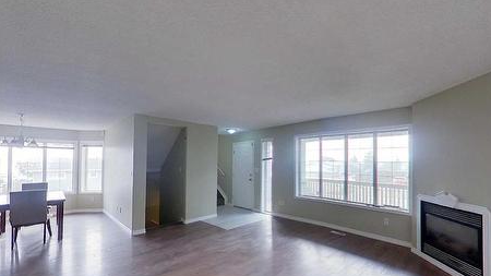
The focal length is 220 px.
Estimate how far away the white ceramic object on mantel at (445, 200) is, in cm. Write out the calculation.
Opposite edges: (433, 195), (459, 201)
Actual size: about 32.6 cm
Size in the image = sqrt((459 - 433)^2 + (201 - 195)^2) = 27 px
Distance from the camera = focal length * actual size / size in the image = 220 * 32.6 / 27 = 265.6 cm
